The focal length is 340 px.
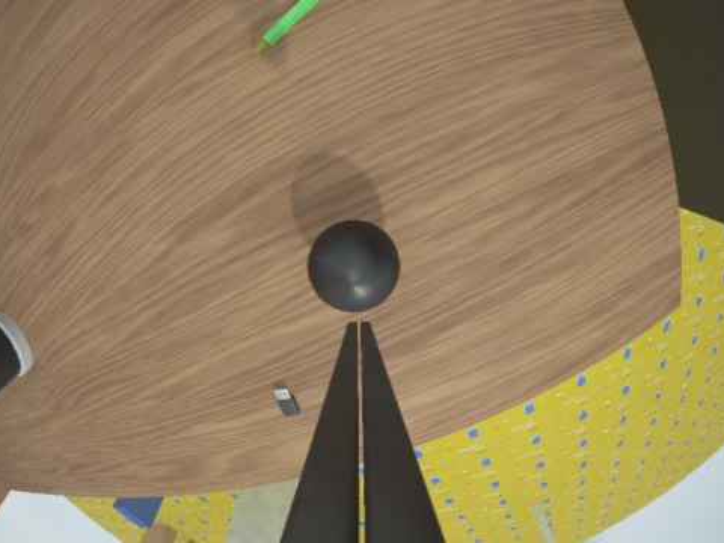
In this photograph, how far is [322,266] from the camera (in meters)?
0.185

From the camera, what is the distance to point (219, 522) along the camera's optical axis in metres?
1.959

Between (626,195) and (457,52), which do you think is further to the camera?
(626,195)

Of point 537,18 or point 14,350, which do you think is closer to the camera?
point 537,18

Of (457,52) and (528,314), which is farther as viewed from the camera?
(528,314)

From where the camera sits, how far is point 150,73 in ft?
0.596

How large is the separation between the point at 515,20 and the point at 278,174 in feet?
0.650

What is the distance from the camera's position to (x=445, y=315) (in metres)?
0.254

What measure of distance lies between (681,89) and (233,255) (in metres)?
0.607

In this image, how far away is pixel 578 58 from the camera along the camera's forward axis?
179 millimetres

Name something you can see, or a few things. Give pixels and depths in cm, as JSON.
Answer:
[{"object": "ball", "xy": [353, 266], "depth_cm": 17.9}, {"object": "USB stick", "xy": [287, 401], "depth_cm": 27.6}]

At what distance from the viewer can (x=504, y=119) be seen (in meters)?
0.200

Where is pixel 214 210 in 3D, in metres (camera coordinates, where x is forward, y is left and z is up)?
(0.222, 0.104, 0.043)

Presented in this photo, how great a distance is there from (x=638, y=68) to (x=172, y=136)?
36.6 cm

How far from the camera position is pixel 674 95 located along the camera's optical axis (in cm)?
30.0

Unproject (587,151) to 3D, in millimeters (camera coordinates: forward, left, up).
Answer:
(205, -169, 89)

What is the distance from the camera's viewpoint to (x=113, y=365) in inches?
10.90

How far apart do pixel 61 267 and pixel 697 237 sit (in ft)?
7.266
